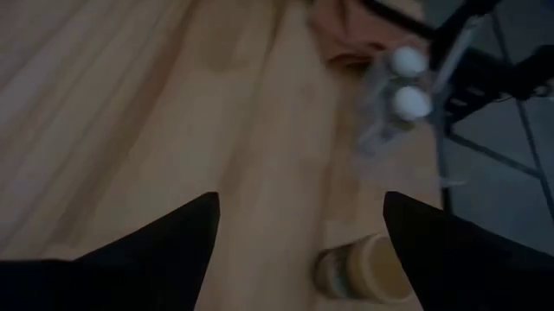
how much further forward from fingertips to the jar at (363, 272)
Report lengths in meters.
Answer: The jar at (363, 272): 0.089m.
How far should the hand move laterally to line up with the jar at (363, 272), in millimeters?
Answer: It's 60mm to the right.
